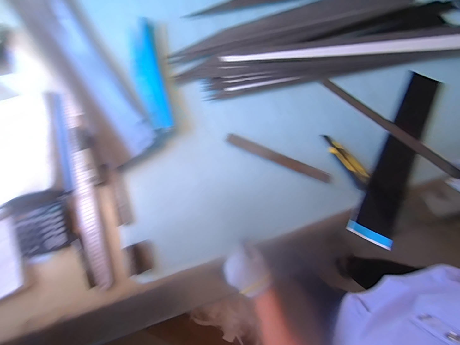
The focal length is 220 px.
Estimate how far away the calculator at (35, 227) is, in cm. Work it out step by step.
Opposite edges: (15, 231), (70, 216)
Actual size parallel to the image plane ≈ 13.8 cm
Size in pixels = √((70 − 15)² + (231 − 216)²) = 57 px
Distance from the camera = focal length × actual size / size in pixels = 220 × 13.8 / 57 = 53.3 cm
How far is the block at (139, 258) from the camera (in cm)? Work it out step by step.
Opposite edges: (136, 243), (144, 272)
Actual size parallel to the image plane ≈ 7.4 cm
Size in pixels = √((144 − 136)² + (272 − 243)²) = 30 px
Distance from the camera = focal length × actual size / size in pixels = 220 × 7.4 / 30 = 54.3 cm
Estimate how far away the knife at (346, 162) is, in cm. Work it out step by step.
Opposite edges: (321, 134), (365, 188)
Actual size parallel to the image plane ≈ 18.1 cm
Size in pixels = √((365 − 321)² + (188 − 134)²) = 70 px
Distance from the camera = focal length × actual size / size in pixels = 220 × 18.1 / 70 = 56.9 cm
